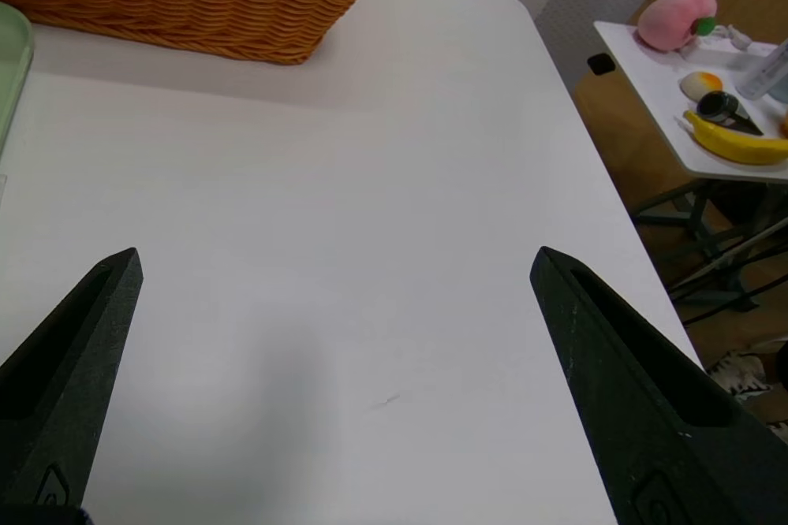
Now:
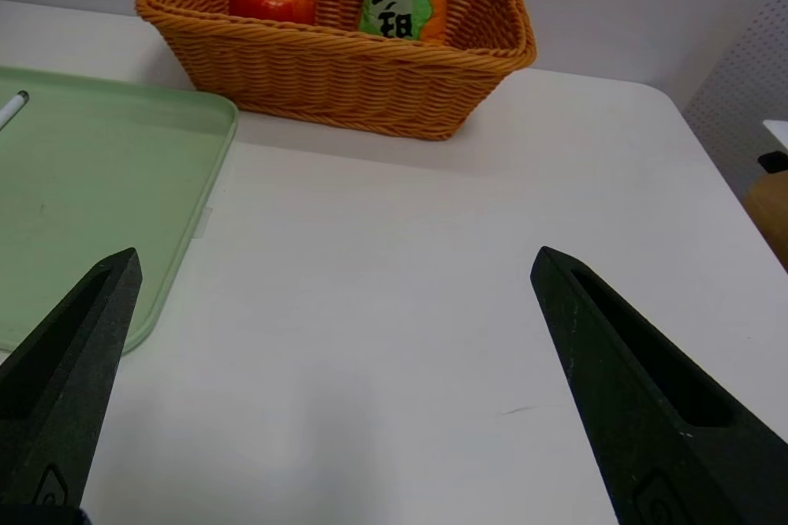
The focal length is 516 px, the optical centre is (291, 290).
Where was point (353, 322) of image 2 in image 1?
[203, 317]
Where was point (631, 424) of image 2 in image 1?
on the gripper
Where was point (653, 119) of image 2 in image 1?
[512, 34]
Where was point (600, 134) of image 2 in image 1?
[462, 53]
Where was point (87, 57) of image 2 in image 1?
out of view
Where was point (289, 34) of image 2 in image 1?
out of view
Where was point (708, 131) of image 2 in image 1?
[548, 28]
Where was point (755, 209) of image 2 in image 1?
[579, 103]
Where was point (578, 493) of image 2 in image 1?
[451, 487]
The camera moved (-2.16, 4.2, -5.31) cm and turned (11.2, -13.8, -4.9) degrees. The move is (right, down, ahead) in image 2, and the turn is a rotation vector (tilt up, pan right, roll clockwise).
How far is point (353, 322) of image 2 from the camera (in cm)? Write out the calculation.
Same point in image 1: (203, 317)
Lens distortion: small
Corrected for the turn = (203, 317) rotated by (-11.2, 13.8, 4.9) degrees = (321, 417)
Parallax in y = 417 − 322 = 95 px
Pixels from centre = 417 − 290 = 127 px
Depth = (focal length × move down − pixels from centre × move ahead) / parallax = (516 × 4.2 − 127 × (-5.31)) / 95 = (2167.2 − (-674.37)) / 95 = 2841.57 / 95 = 29.9 cm
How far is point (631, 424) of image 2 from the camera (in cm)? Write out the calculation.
Same point in image 1: it moves with the camera, so can't triangulate
Depth by eye ≈ 8.8 cm
